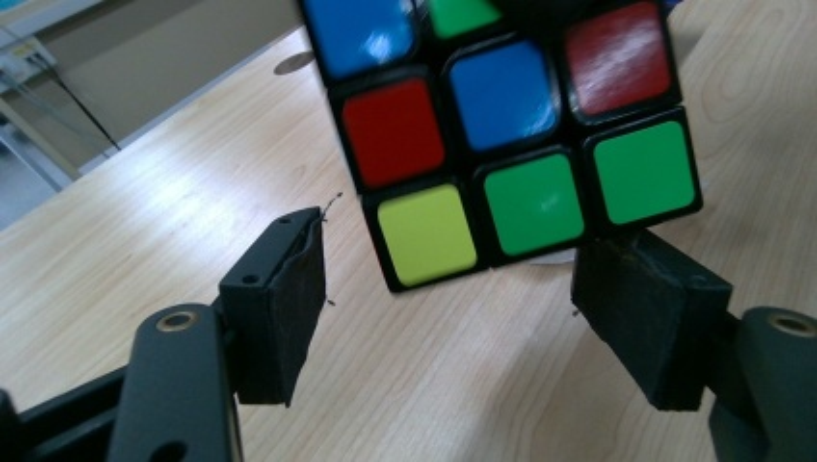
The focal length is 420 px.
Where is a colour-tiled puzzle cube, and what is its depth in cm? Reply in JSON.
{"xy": [517, 143], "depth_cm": 8.1}
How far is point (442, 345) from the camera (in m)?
0.170
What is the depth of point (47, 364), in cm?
23.0
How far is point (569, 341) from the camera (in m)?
0.156
